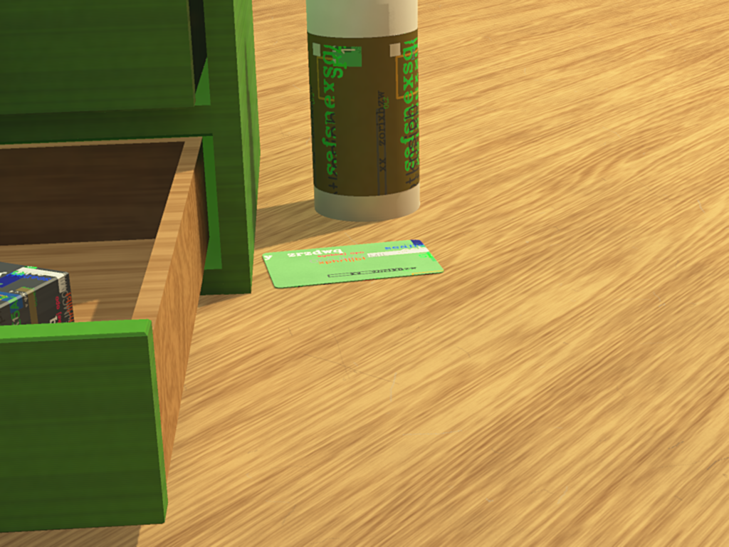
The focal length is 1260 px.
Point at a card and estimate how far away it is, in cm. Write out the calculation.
Position in the image: (350, 263)
Edges: (268, 271), (433, 256)
Size in the image = √((433 - 268)² + (271 - 256)²) = 166 px
Actual size ≈ 8.6 cm
Depth = focal length × actual size / size in the image = 1260 × 8.6 / 166 = 65.3 cm
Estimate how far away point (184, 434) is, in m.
0.474
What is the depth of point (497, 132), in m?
0.909
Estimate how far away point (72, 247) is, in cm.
63.5
